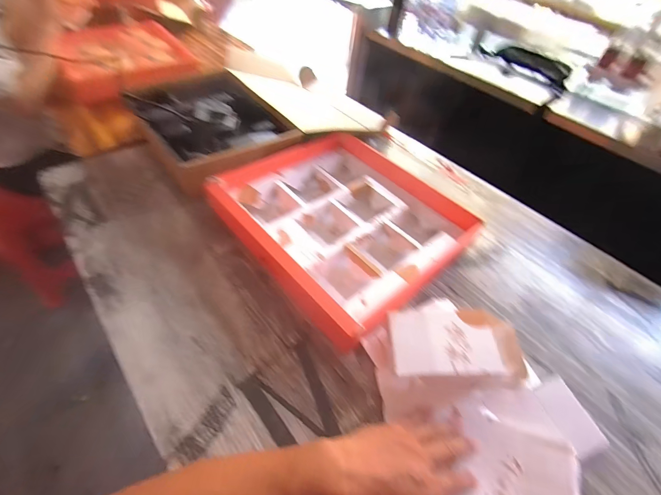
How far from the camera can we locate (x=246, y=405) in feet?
1.279

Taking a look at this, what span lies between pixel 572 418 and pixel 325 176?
53.8 centimetres

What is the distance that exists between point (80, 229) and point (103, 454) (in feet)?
3.045

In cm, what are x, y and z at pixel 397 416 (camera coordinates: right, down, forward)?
(8.3, 20.8, 38.3)

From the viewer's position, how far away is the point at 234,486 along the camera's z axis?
0.279 metres

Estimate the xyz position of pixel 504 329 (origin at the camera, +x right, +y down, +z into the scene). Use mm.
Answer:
(247, 117, 441)

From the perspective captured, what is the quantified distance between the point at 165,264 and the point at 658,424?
29.49 inches

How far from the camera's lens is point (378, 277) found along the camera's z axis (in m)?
0.492

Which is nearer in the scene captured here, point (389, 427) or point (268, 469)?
point (268, 469)

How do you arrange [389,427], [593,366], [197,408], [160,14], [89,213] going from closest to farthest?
[389,427], [197,408], [593,366], [89,213], [160,14]

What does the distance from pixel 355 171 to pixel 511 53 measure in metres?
0.904

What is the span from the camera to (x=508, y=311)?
0.504 m

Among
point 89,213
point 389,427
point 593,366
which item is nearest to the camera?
point 389,427

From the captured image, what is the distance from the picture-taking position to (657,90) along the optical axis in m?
1.003

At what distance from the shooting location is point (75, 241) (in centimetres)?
52.5

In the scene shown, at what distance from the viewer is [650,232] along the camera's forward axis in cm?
107.5

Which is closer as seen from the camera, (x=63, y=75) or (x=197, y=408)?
(x=197, y=408)

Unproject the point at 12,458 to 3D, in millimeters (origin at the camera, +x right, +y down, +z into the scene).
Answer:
(-1009, 671, 986)

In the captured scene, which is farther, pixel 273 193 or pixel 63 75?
pixel 63 75

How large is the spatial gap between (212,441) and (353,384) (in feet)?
0.592

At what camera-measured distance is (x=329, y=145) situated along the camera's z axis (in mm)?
686

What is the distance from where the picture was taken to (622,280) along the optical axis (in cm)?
58.9

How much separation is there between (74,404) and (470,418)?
1.315 metres
